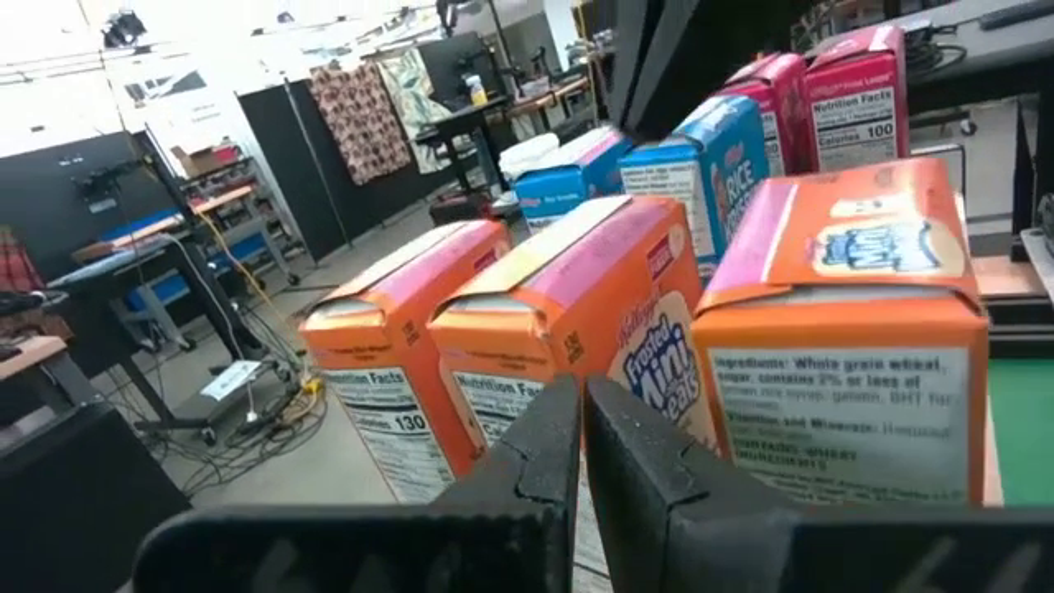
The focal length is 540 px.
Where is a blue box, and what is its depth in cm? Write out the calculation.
Location: (572, 175)
Edge pixels: (519, 202), (629, 150)
Apparent size = √((629 − 519)² + (202 − 150)²) = 122 px
Actual size ≈ 6.1 cm
Depth = focal length × actual size ÷ apparent size = 540 × 6.1 ÷ 122 = 27.0 cm
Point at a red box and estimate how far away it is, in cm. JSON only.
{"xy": [853, 76], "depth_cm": 26.0}
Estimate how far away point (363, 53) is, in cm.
535.2
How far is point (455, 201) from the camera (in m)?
3.95
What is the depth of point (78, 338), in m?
2.89
